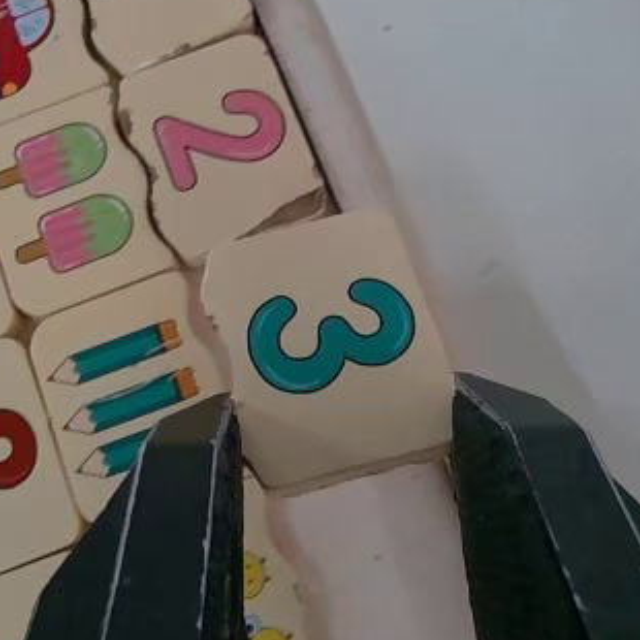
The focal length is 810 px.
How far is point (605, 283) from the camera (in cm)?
12.7
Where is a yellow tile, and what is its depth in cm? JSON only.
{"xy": [3, 15], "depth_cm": 14.1}
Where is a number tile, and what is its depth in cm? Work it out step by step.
Location: (213, 122)
Endpoints: (154, 173), (296, 117)
Size in the image = √((296 - 154)² + (173 - 117)²) = 153 px
Real size ≈ 2.5 cm
Distance = focal length × real size / size in the image = 810 × 2.5 / 153 = 13.2 cm
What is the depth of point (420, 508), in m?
0.12
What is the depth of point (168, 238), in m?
0.13
